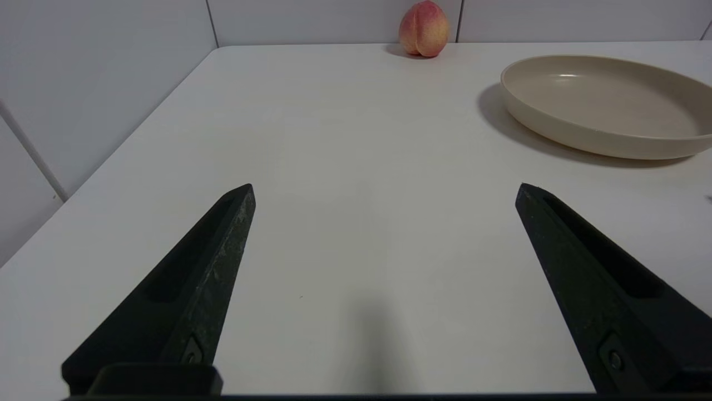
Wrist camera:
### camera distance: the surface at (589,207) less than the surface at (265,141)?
yes

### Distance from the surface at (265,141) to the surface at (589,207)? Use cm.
30.9 centimetres

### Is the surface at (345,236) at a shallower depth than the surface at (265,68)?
yes

